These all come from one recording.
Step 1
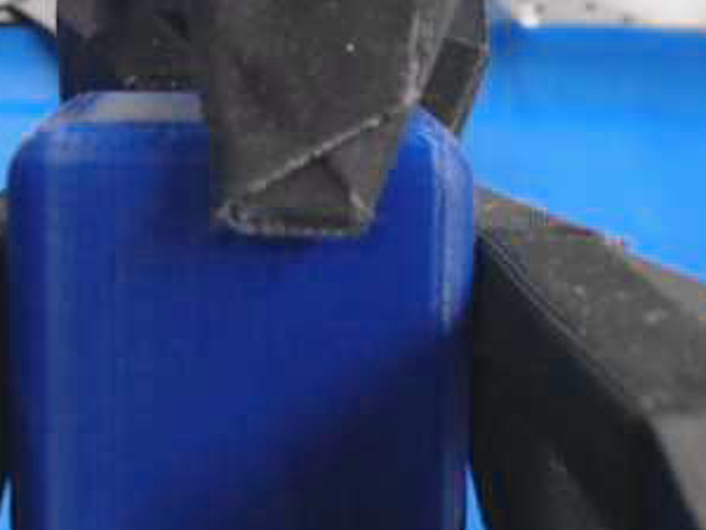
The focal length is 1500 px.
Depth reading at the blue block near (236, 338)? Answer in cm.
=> Roughly 14cm
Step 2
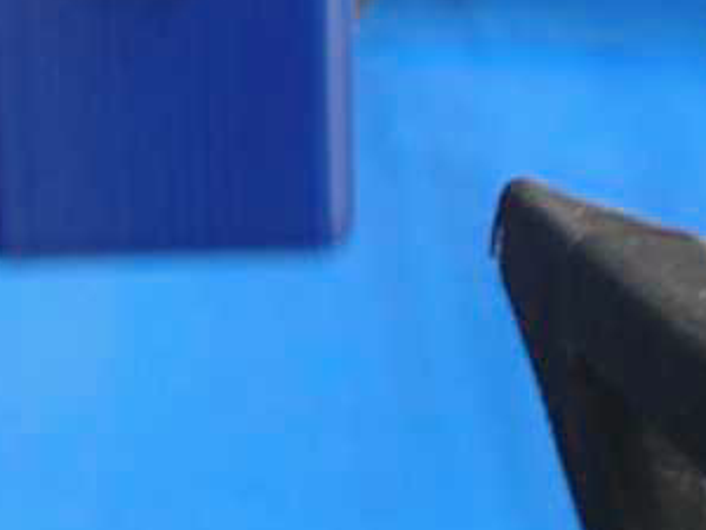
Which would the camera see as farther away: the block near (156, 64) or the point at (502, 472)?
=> The point at (502, 472)
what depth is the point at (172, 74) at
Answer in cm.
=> Roughly 15cm
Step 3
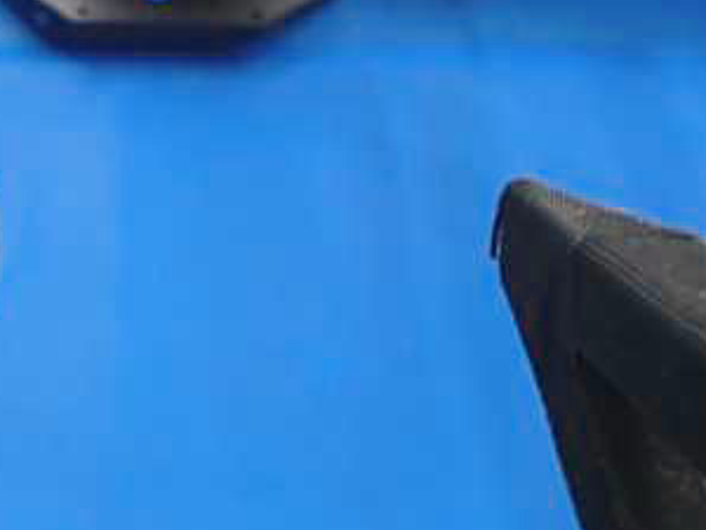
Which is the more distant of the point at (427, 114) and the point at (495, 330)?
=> The point at (427, 114)
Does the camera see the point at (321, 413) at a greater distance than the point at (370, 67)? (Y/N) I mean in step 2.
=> N
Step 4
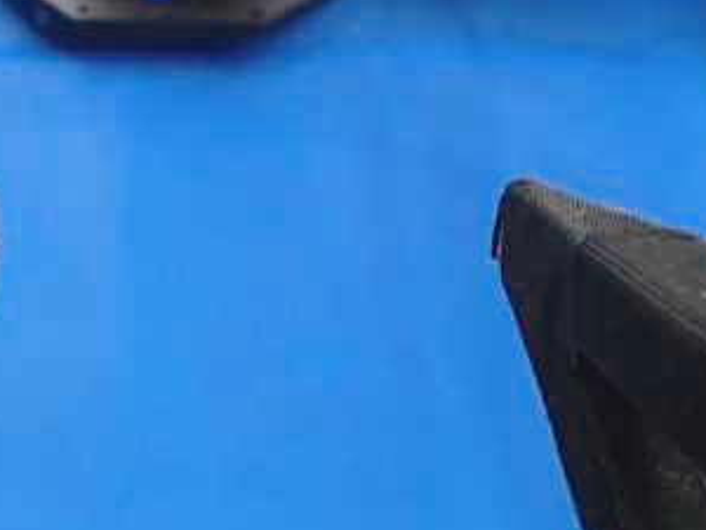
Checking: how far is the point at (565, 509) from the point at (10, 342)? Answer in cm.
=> Roughly 20cm
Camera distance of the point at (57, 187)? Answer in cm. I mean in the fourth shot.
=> Roughly 61cm
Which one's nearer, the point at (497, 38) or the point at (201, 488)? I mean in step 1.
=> The point at (201, 488)
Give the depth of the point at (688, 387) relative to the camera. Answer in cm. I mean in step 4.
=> Roughly 11cm
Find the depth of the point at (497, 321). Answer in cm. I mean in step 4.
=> Roughly 58cm
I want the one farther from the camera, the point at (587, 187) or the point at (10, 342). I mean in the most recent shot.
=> The point at (587, 187)
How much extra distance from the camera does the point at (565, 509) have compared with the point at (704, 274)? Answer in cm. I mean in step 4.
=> Roughly 39cm
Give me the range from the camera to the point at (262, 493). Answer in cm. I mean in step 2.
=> Roughly 51cm
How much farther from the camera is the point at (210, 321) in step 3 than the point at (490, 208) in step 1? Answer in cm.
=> 41cm
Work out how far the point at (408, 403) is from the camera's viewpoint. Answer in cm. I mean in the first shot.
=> Roughly 14cm
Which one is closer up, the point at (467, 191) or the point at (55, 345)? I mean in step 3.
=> The point at (55, 345)
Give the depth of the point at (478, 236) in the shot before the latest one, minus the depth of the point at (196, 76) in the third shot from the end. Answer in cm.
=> 47cm
